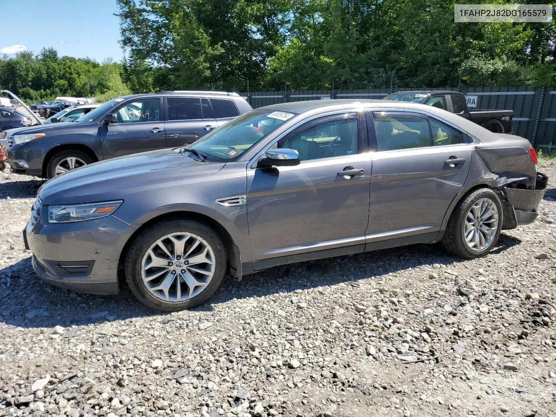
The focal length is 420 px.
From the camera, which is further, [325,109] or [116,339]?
[325,109]

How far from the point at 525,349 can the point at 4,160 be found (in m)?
10.4

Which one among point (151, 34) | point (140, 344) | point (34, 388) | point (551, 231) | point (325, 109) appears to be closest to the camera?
point (34, 388)

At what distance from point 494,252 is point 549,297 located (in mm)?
1099

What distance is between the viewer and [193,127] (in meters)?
8.09

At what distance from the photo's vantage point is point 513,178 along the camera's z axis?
4.82m

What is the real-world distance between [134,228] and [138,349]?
2.98 ft

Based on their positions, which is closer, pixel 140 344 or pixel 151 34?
pixel 140 344

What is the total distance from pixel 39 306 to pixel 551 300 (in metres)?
4.52

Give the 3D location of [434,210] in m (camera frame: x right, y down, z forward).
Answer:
(1.62, 0.02, 4.38)

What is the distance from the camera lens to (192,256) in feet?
11.6

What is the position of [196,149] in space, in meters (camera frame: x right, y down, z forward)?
(-0.85, -0.61, 4.38)

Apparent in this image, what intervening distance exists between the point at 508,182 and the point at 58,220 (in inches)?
181

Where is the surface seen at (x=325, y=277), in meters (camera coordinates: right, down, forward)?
(0.49, 0.70, 4.29)

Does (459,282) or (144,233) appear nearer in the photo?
(144,233)

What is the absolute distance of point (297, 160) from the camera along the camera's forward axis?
3592 mm

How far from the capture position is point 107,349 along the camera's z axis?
3.08 meters

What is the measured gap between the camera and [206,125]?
26.7 feet

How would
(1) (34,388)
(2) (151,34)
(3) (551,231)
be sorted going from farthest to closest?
(2) (151,34), (3) (551,231), (1) (34,388)

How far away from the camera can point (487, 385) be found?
2719mm

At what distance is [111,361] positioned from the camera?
116 inches

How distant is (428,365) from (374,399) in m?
0.57

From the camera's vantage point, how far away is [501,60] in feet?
62.1
